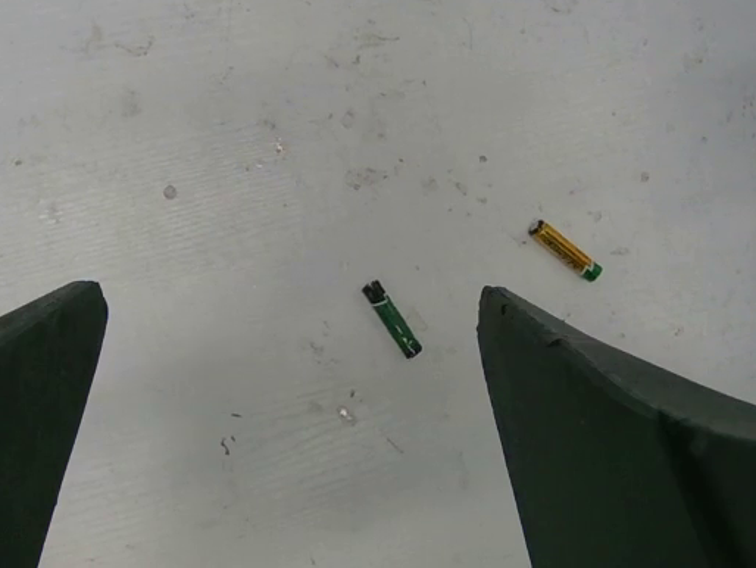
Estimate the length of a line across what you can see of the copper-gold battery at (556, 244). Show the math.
Actual size ≈ 4.4 cm
Endpoints: (532, 224), (597, 277)
Apparent size = √((597 - 532)² + (277 - 224)²) = 84 px
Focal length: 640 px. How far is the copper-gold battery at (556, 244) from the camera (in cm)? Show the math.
Depth = focal length · actual size / apparent size = 640 · 4.4 / 84 = 33.5 cm
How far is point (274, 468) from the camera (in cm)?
32.0
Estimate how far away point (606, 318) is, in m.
0.345
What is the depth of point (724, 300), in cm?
35.3
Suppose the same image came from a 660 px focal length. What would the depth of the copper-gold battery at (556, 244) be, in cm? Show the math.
Depth = focal length · actual size / apparent size = 660 · 4.4 / 84 = 34.6 cm
